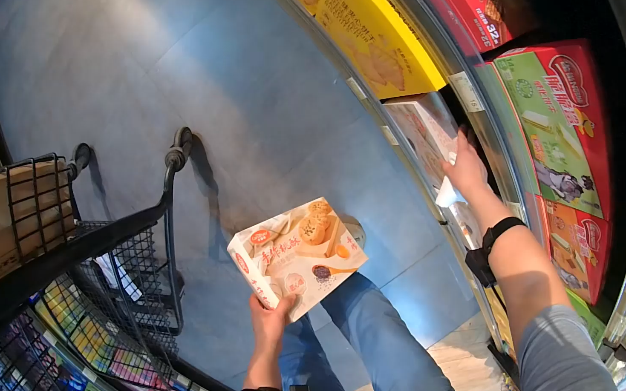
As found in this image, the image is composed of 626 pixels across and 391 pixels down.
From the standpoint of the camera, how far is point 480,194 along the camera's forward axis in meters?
0.364

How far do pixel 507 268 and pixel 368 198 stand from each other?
650 millimetres

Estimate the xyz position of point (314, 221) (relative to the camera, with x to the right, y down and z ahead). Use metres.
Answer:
(0.003, 0.059, 0.604)

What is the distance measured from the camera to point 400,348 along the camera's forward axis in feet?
1.413

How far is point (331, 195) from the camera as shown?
893 millimetres

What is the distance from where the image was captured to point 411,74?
38.8 cm

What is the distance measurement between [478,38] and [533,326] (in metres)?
0.338

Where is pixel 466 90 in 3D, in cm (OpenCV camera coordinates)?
(21.8, -15.9, 31.2)

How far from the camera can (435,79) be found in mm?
351

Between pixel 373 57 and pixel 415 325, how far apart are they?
131.7cm

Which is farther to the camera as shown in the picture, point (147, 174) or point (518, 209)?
point (147, 174)

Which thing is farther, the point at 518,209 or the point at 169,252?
the point at 169,252

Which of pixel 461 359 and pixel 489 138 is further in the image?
pixel 461 359

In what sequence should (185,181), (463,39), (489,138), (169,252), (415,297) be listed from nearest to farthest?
(463,39) → (489,138) → (169,252) → (185,181) → (415,297)

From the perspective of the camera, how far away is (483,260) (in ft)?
1.069

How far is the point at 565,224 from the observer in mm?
268

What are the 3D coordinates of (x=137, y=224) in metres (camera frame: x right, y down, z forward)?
(-0.383, 0.055, 0.476)

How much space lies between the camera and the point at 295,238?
21.39 inches

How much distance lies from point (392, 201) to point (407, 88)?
21.14 inches

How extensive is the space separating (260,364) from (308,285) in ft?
0.622

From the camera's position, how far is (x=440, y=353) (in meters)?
1.340

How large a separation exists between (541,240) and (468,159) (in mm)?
219

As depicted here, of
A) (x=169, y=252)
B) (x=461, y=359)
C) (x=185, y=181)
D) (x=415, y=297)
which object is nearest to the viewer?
(x=169, y=252)
